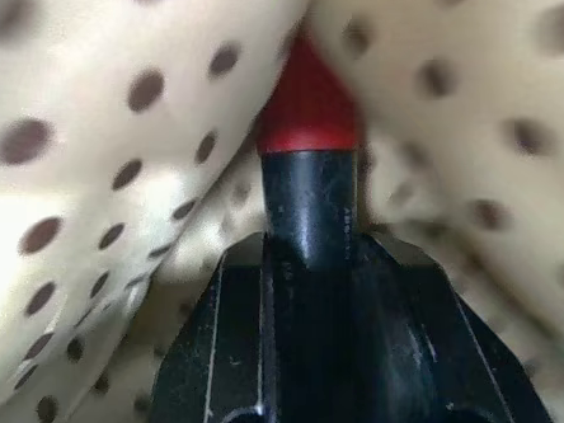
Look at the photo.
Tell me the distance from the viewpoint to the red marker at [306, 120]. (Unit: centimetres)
8.0 centimetres, roughly.
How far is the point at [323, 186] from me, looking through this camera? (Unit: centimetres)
The point at [323, 186] sits about 8.3 centimetres away.
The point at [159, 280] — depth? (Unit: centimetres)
10.2 centimetres from the camera.
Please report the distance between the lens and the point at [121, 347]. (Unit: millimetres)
Its depth is about 100 millimetres.
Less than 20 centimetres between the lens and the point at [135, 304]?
Yes
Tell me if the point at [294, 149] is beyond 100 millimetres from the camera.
No
